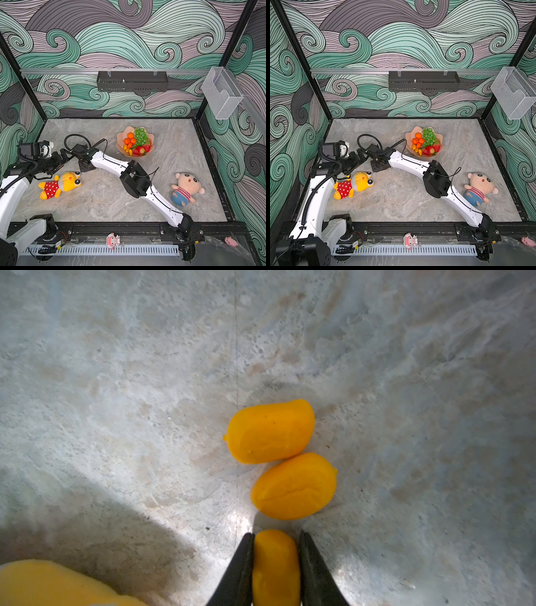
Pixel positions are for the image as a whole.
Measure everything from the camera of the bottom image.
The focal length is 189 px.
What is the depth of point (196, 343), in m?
0.10
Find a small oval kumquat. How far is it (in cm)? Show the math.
Location: (276, 563)
Edge pixels: (253, 567), (300, 567)
Apparent size = 300 - 253 = 47 px
Actual size ≈ 1.9 cm
Distance from the camera = focal length × actual size / apparent size = 189 × 1.9 / 47 = 7.6 cm
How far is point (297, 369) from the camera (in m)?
0.09
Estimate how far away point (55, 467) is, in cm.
11.5
